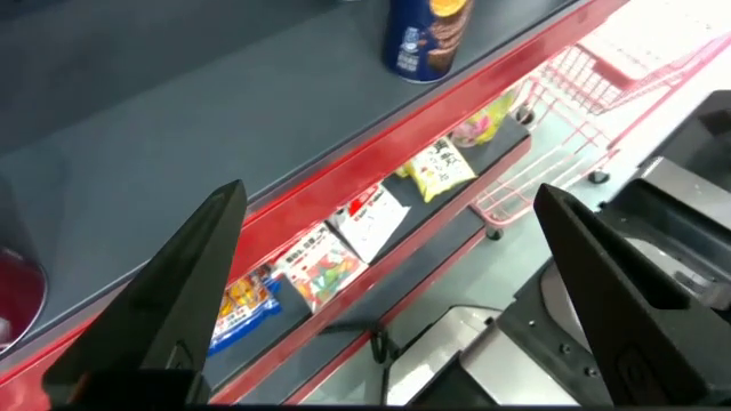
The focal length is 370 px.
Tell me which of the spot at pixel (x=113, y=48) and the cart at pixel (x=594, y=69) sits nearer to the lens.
the spot at pixel (x=113, y=48)

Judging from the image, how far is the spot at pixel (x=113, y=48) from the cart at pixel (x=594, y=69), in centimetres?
roughly 76.0 centimetres

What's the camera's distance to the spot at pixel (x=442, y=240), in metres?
roughly 1.150 metres

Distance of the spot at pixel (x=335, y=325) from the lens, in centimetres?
roughly 101.0 centimetres

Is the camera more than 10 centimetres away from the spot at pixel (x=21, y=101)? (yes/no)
yes

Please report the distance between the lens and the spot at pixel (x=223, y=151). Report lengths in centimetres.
roughly 27.6 centimetres

